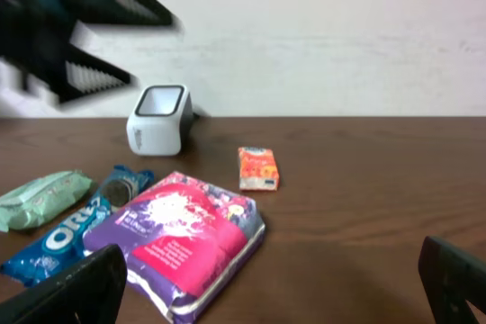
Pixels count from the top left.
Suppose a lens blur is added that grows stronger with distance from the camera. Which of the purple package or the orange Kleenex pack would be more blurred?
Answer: The orange Kleenex pack
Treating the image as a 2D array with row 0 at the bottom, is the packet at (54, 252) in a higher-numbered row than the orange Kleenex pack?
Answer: No
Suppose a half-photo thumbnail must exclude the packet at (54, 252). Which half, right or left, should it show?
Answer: Right
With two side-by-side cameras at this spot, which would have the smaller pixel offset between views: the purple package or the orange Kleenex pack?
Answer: The orange Kleenex pack
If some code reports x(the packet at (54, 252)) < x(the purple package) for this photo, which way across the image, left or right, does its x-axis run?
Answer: Right
